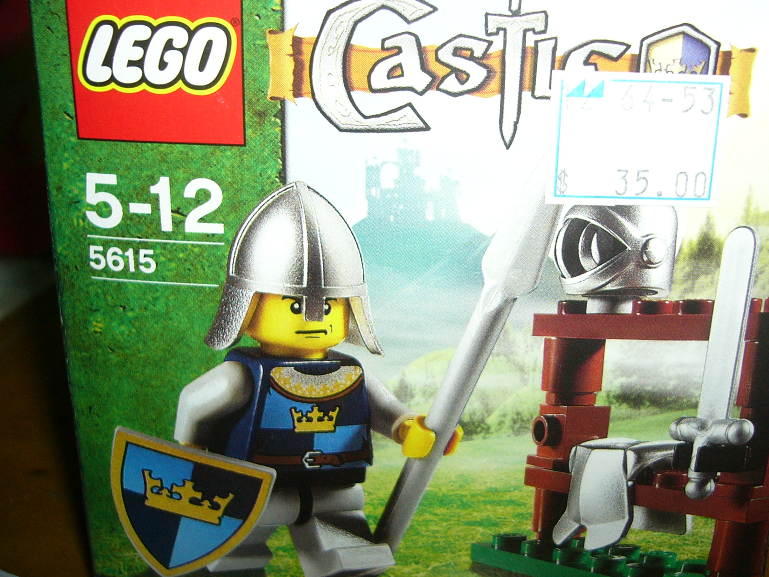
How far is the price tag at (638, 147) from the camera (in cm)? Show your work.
Edge pixels: (555, 110), (727, 110)
True size ≈ 2.5 cm
Size in pixels = 727 - 555 = 172 px
Focal length ≈ 900 px
Distance from the camera = focal length * true size / size in pixels = 900 * 2.5 / 172 = 13.1 cm
